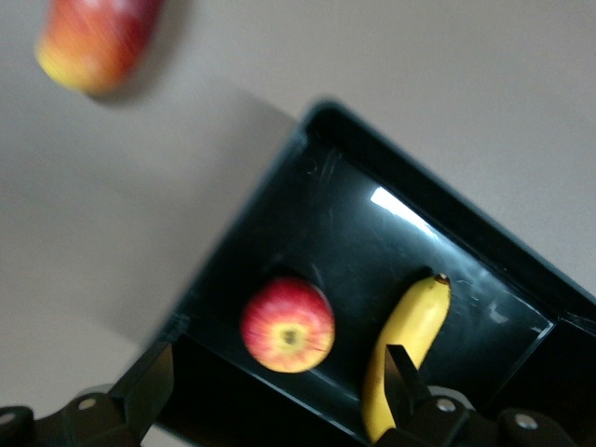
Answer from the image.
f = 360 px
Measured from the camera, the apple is 10.5 inches away.
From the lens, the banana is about 12.1 inches away.
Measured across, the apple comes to 2.8 inches.
